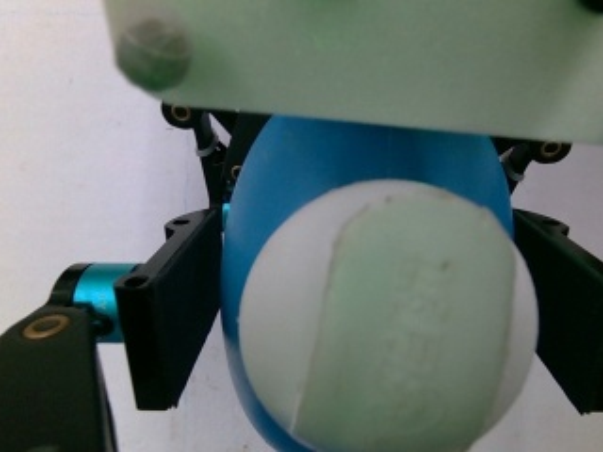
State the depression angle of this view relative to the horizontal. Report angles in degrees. about 85°
